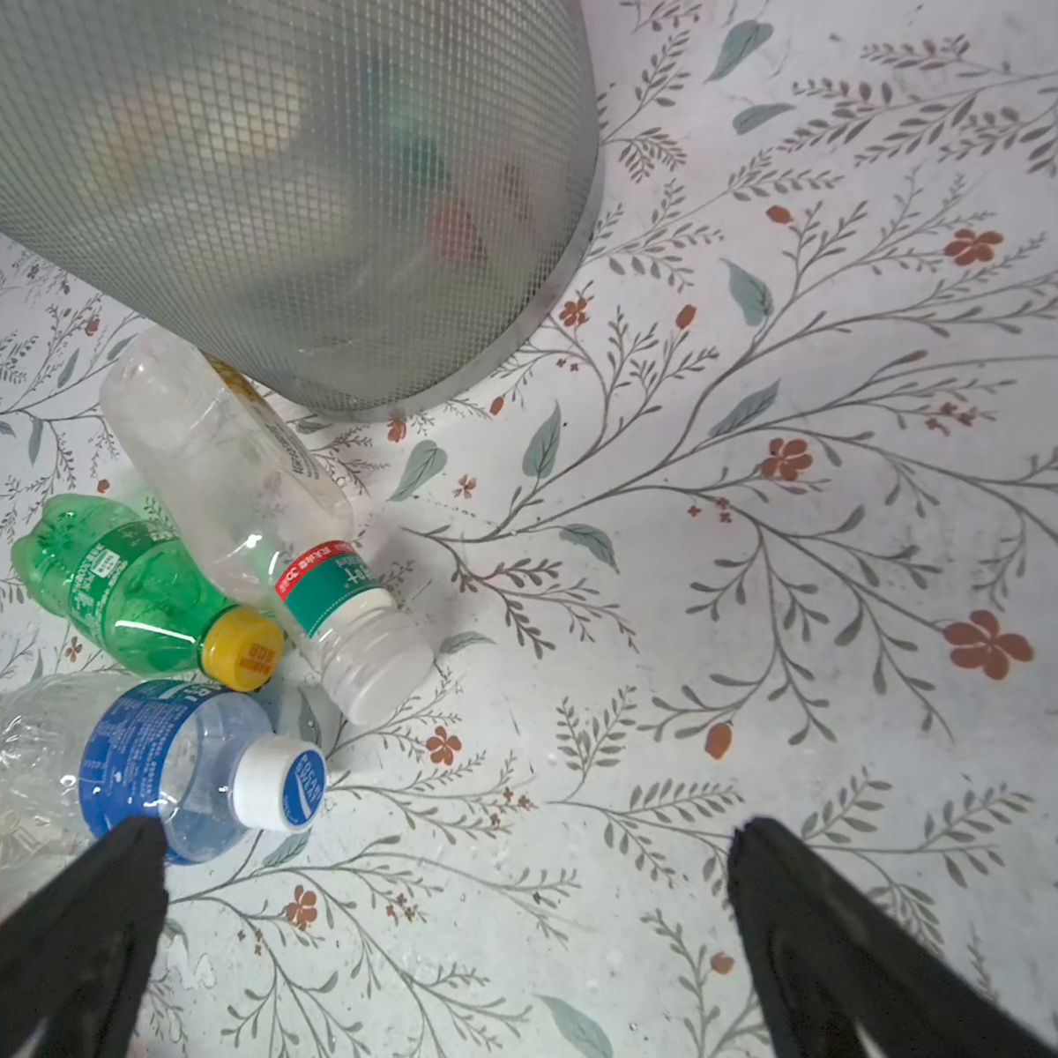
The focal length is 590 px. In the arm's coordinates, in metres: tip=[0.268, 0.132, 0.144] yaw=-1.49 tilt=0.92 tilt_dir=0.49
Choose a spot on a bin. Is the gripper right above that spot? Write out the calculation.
Bin: at (254, 183)
Spot straight below the gripper: (625, 792)
Offset right in the picture ~ -0.058 m
Offset up in the picture ~ 0.155 m
Picture right, in the arm's axes = (cos(yaw), sin(yaw)) = (cos(-1.49), sin(-1.49)) = (0.081, -0.997)
Picture up, in the arm's axes = (-sin(yaw), cos(yaw)) = (0.997, 0.081)
Move = offset right * picture right + offset up * picture up = -0.058 * (0.081, -0.997) + 0.155 * (0.997, 0.081) = (0.150, 0.070) m
Goal = tip + move = (0.268, 0.132) + (0.150, 0.070) = (0.418, 0.202) m
Distance to move = sqrt(0.150**2 + 0.070**2) = 0.166 m
Lined up (within 0.02 m)? 0.166 >= 0.02, so no
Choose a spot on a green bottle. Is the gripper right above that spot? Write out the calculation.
Green bottle: at (124, 587)
Spot straight below the gripper: (625, 792)
Offset right in the picture ~ -0.192 m
Offset up in the picture ~ 0.076 m
Picture right, in the arm's axes = (cos(yaw), sin(yaw)) = (cos(-1.49), sin(-1.49)) = (0.081, -0.997)
Picture up, in the arm's axes = (-sin(yaw), cos(yaw)) = (0.997, 0.081)
Move = offset right * picture right + offset up * picture up = -0.192 * (0.081, -0.997) + 0.076 * (0.997, 0.081) = (0.060, 0.198) m
Goal = tip + move = (0.268, 0.132) + (0.060, 0.198) = (0.328, 0.330) m
Distance to move = sqrt(0.060**2 + 0.198**2) = 0.207 m
Lined up (within 0.02 m)? 0.207 >= 0.02, so no
